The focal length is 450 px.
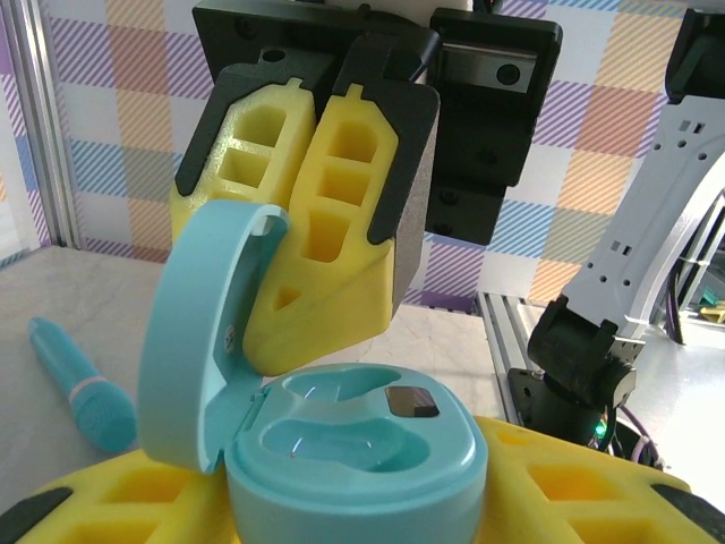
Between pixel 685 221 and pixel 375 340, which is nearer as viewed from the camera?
pixel 685 221

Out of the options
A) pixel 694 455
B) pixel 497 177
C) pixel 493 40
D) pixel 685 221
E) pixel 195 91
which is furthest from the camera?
pixel 195 91

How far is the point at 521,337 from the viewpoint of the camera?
2.104ft

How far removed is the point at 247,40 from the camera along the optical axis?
0.410 feet

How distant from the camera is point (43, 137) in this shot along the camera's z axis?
27.68 inches

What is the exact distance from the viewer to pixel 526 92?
12.2 cm

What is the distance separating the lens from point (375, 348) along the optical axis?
1.882 ft

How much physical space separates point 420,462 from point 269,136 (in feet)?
0.267

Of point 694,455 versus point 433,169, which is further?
point 694,455

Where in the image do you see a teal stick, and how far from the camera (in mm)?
[68,367], 434 mm

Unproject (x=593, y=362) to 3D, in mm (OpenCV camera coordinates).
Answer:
(200, 75, 373)

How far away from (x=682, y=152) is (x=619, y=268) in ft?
0.330

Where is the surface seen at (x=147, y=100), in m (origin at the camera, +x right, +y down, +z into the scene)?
(-0.326, -0.271, 0.691)

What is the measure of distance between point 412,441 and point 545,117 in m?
0.664

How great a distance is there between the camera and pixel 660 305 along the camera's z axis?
700mm

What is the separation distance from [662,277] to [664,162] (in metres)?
0.093

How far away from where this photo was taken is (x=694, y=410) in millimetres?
532

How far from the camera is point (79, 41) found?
66.5 centimetres
